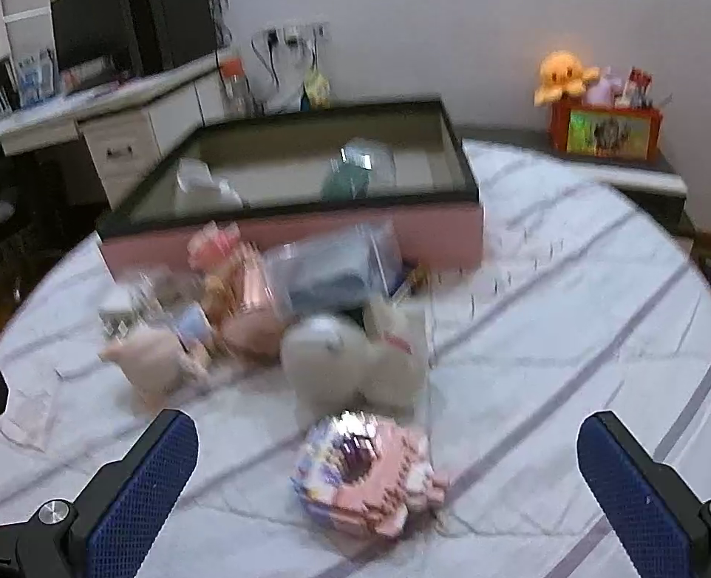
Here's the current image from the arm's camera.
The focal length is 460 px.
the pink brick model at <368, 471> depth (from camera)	0.177m
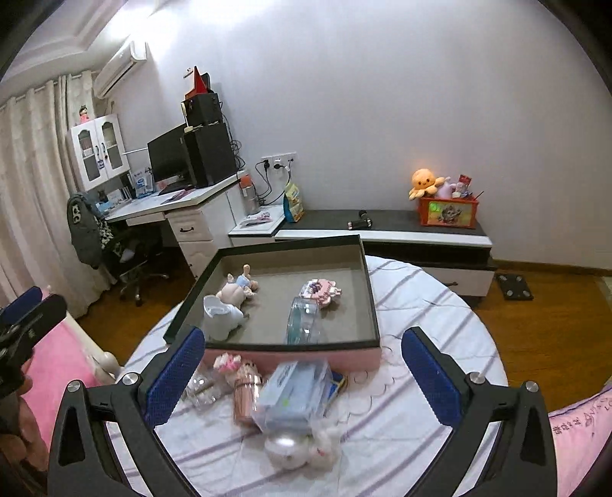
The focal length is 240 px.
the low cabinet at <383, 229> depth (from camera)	1.159m
